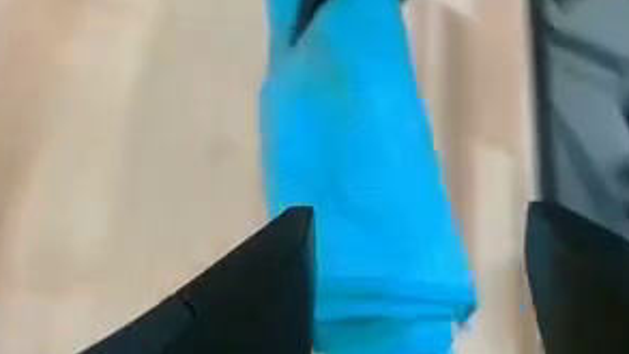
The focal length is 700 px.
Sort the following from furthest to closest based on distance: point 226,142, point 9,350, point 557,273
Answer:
point 226,142, point 9,350, point 557,273

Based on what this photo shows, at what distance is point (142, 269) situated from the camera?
34.2cm

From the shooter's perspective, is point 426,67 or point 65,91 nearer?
point 65,91

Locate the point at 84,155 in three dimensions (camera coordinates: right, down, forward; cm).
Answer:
(-11.0, -1.1, 34.2)

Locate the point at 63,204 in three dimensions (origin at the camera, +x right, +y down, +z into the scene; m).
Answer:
(-0.116, 0.012, 0.332)

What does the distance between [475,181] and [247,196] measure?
0.162 metres

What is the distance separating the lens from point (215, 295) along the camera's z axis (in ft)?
0.248

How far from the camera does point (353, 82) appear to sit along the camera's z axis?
0.676 ft

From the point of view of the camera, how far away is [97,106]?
0.351m

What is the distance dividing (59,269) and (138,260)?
36mm

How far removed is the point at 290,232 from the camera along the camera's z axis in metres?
0.094

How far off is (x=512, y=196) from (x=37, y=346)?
0.992ft

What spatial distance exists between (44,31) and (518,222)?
313 mm

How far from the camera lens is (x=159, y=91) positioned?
0.368 meters

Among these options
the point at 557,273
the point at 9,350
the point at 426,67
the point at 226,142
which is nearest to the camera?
the point at 557,273

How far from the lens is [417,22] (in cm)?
46.5

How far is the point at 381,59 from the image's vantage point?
0.208m

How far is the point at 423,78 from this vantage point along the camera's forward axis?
1.490 feet

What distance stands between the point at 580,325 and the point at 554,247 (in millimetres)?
11

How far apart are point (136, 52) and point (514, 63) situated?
0.906ft

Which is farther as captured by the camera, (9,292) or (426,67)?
(426,67)

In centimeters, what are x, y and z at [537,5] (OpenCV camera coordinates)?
(17.7, -13.6, 53.1)
